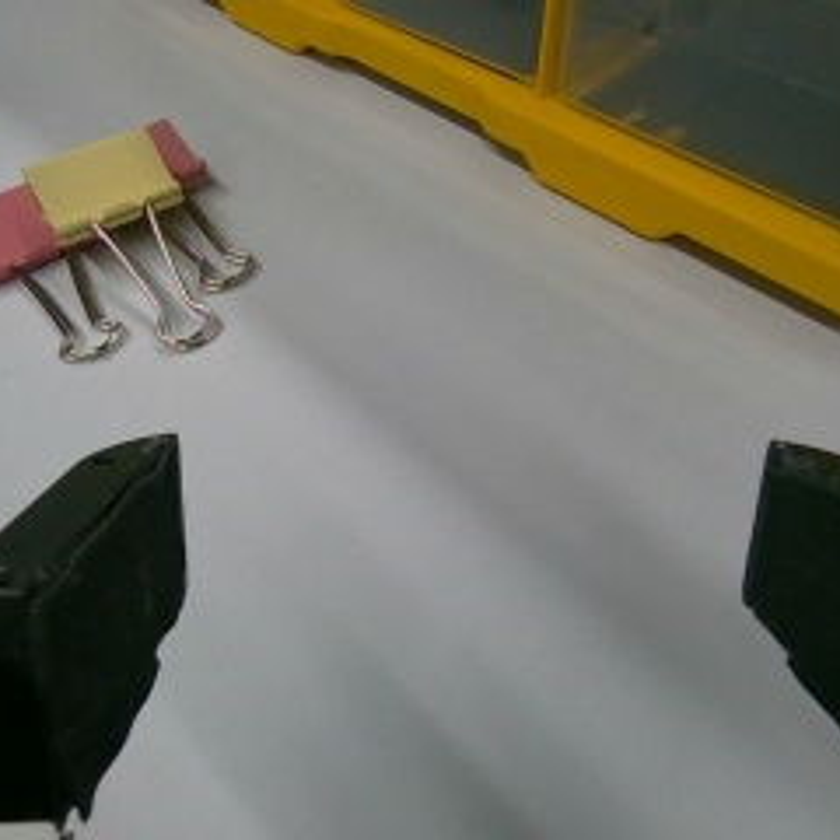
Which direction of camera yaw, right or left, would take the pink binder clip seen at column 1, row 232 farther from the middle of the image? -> right
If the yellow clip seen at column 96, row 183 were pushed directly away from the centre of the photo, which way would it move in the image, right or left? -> left
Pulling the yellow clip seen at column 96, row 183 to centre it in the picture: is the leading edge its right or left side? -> right
